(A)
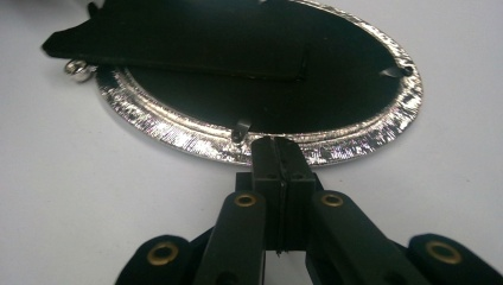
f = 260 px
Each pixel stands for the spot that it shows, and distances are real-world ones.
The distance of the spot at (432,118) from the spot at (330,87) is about 2.3 inches.
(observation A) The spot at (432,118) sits 5.2 inches from the camera.
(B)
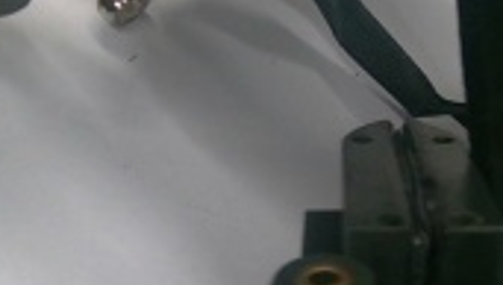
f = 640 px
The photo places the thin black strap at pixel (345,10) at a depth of 5.8 inches.
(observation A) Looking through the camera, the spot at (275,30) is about 6.3 inches away.
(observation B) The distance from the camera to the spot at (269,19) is 6.1 inches.
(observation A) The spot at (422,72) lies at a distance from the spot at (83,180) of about 7.2 inches.
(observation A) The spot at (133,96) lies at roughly 4.3 inches from the camera.
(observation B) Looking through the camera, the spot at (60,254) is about 5.0 inches away.
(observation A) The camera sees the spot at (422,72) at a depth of 5.8 inches.
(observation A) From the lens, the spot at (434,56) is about 6.1 inches away.
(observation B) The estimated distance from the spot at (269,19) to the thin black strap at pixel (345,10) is 0.8 inches.
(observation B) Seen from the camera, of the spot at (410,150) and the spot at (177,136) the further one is the spot at (177,136).
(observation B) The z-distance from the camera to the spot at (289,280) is 2.7 inches.
